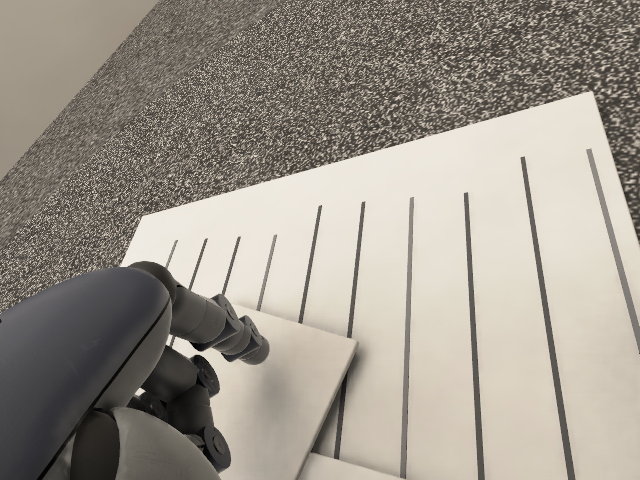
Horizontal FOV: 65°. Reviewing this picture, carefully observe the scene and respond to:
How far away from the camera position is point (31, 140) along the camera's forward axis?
97.8 centimetres

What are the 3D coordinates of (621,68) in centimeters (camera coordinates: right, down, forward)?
(15.2, -8.6, 25.2)

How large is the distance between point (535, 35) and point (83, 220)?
375mm

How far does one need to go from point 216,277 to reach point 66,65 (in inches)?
36.59

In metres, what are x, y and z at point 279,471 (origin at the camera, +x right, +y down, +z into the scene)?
(-0.016, 0.092, 0.199)

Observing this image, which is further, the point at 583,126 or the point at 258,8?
the point at 258,8

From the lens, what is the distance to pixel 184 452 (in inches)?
3.78

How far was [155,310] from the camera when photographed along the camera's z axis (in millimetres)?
120

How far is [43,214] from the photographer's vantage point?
0.482m

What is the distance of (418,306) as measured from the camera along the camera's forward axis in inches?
8.74

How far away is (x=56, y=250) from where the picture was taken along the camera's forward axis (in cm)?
42.5

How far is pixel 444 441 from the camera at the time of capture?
7.22 inches

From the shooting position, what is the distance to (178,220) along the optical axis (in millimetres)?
357

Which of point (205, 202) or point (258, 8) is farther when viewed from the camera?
point (258, 8)

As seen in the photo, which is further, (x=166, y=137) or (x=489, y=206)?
(x=166, y=137)

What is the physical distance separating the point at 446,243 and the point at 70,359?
0.179m

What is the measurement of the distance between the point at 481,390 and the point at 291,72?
311 mm

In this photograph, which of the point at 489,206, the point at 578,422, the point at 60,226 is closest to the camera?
the point at 578,422

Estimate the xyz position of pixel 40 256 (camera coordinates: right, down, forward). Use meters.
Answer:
(-0.242, 0.014, 0.432)

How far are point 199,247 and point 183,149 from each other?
0.134m

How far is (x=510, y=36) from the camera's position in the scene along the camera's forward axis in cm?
30.8

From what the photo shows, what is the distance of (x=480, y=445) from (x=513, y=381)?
26 mm

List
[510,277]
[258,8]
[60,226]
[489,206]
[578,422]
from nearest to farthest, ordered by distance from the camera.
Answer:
[578,422] < [510,277] < [489,206] < [60,226] < [258,8]
